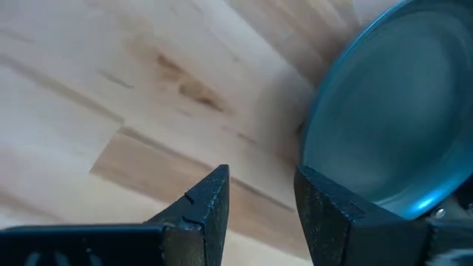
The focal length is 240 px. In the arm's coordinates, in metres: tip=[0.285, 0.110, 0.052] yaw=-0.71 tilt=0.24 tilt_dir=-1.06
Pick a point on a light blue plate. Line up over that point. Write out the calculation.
Light blue plate: at (386, 143)
Going straight down, the gripper lands at: (235, 121)
Gap right in the image ~ 0.138 m
Gap up in the image ~ -0.035 m
Image right, in the arm's axes = (cos(yaw), sin(yaw)) = (cos(-0.71), sin(-0.71)) = (0.758, -0.652)
Image up, in the arm's axes = (-sin(yaw), cos(yaw)) = (0.652, 0.758)
Move = gap right * image right + gap up * image up = 0.138 * (0.758, -0.652) + (-0.035) * (0.652, 0.758) = (0.082, -0.117) m
Goal = tip + move = (0.285, 0.110) + (0.082, -0.117) = (0.367, -0.007) m
Distance to move = sqrt(0.082**2 + (-0.117)**2) = 0.143 m
Lined up before the move (within 0.02 m)? 0.143 >= 0.02, so no
